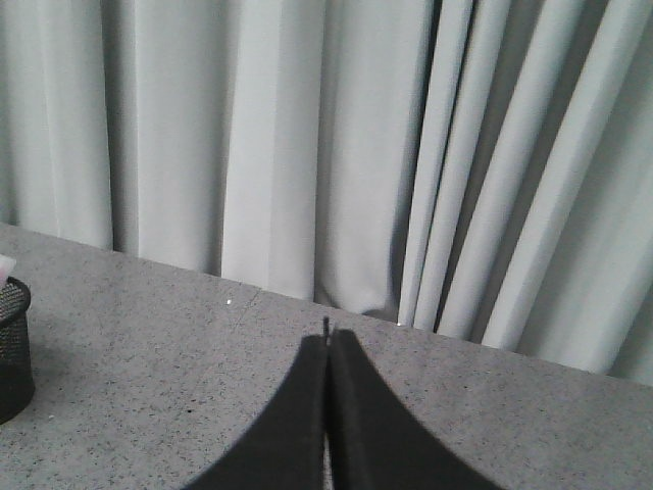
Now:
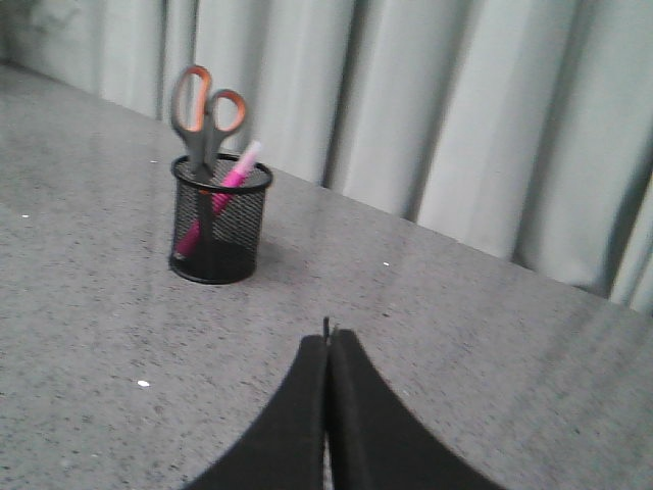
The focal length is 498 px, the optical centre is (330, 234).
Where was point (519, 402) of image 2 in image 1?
hidden
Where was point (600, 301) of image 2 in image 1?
[391, 326]
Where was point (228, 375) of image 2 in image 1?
out of view
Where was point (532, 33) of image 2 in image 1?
[290, 96]
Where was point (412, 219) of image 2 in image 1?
[215, 274]
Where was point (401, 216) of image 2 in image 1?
[204, 272]
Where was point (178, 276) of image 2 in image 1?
out of view
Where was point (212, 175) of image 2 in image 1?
out of view
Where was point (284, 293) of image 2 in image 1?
[71, 417]
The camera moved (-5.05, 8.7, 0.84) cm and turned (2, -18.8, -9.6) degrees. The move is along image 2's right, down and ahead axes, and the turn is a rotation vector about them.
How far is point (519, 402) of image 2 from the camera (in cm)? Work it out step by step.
In image 1: hidden, so can't triangulate
Estimated depth ≈ 37.9 cm
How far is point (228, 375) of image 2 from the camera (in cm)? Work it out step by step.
In image 1: out of view, so can't triangulate
Estimated depth ≈ 34.9 cm
